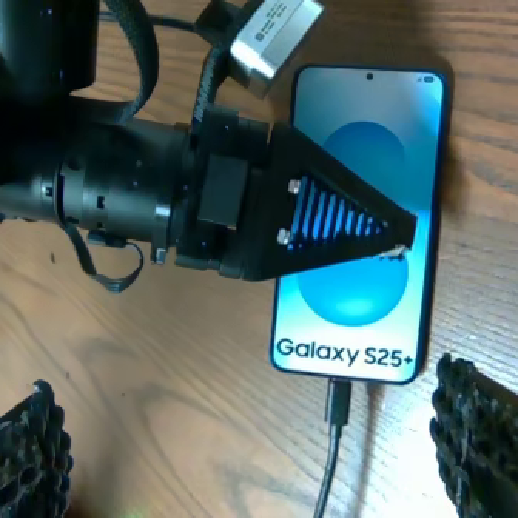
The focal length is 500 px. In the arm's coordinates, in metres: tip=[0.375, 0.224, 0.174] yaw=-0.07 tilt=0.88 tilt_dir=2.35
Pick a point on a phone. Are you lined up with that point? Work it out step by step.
Phone: pixel (372, 111)
Going straight down, the gripper lands at: (503, 346)
Gap right in the picture ≈ -0.048 m
Gap up in the picture ≈ 0.114 m
Picture right, in the arm's axes = (cos(yaw), sin(yaw)) = (cos(-0.07), sin(-0.07)) = (0.998, -0.070)
Picture up, in the arm's axes = (-sin(yaw), cos(yaw)) = (0.070, 0.998)
Move = gap right × picture right + gap up × picture up = -0.048 × (0.998, -0.070) + 0.114 × (0.070, 0.998) = (-0.040, 0.117) m
Goal = tip + move = (0.375, 0.224) + (-0.040, 0.117) = (0.335, 0.341) m
Distance to move = √((-0.040)² + 0.117²) = 0.124 m
Lined up (within 0.02 m)? 0.124 ≥ 0.02, so no
